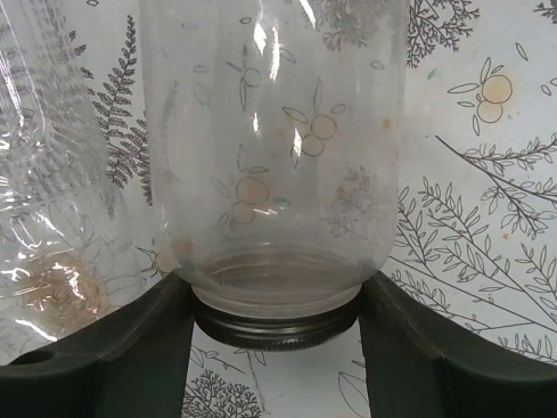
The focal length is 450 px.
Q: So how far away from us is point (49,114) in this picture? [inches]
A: The camera is 7.0 in from point (49,114).
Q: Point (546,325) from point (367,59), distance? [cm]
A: About 12.2 cm.
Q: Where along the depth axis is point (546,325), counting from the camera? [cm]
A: Roughly 17.0 cm.
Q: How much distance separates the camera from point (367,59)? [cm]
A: The camera is 15.6 cm from point (367,59).
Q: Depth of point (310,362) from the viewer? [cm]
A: Looks like 18.7 cm.
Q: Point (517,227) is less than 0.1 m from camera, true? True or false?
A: False
